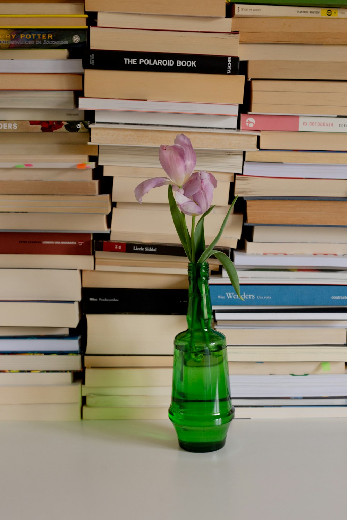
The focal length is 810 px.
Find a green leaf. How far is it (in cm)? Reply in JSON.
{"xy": [178, 222], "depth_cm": 106.6}
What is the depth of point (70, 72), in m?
1.13
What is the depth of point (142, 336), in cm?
117.3
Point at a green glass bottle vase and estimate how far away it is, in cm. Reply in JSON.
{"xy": [200, 373], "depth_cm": 106.4}
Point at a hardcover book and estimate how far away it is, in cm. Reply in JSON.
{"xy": [162, 62], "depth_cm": 110.2}
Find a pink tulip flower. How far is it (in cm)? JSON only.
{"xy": [171, 166], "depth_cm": 102.2}
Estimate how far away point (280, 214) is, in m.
1.16
